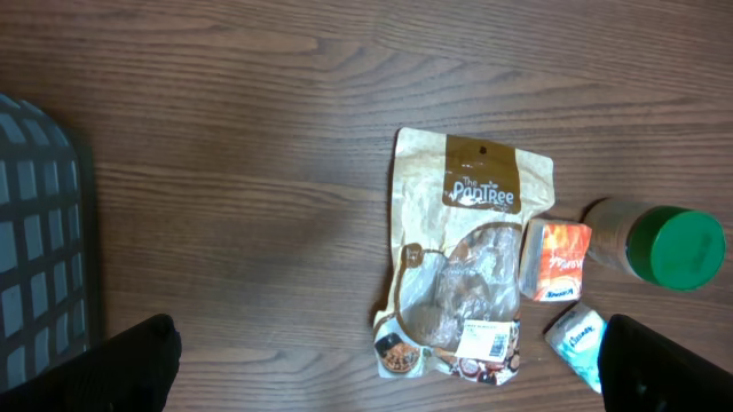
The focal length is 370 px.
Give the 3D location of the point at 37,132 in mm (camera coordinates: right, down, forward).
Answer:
(-212, -48, 235)

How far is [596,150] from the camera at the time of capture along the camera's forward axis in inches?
14.10

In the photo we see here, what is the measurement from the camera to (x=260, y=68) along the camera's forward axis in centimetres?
31.3

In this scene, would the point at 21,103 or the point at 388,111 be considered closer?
the point at 21,103

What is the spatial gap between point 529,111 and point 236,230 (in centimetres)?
28.9

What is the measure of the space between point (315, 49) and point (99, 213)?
231 millimetres

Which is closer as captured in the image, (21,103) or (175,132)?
(21,103)

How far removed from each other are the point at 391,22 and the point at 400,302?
0.247 m

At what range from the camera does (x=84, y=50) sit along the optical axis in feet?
0.971

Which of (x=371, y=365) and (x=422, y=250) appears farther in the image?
(x=371, y=365)

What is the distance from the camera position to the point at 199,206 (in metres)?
0.323

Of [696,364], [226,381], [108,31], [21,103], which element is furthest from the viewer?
[226,381]

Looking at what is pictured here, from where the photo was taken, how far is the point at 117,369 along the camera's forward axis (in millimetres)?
69

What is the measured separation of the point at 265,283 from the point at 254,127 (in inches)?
5.48

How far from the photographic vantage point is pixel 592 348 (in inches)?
13.97

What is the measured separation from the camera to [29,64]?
29.3 centimetres

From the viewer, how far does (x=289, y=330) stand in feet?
1.140

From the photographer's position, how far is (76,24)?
11.53 inches

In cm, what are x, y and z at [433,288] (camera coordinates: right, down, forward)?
(5.9, 7.4, 33.6)

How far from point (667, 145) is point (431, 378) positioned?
13.00 inches

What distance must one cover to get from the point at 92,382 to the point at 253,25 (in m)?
0.308

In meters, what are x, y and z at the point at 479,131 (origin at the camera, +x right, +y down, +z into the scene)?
(0.102, -0.070, 0.342)

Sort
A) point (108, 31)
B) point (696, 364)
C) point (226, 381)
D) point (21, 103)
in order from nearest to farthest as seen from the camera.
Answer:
point (696, 364) → point (21, 103) → point (108, 31) → point (226, 381)
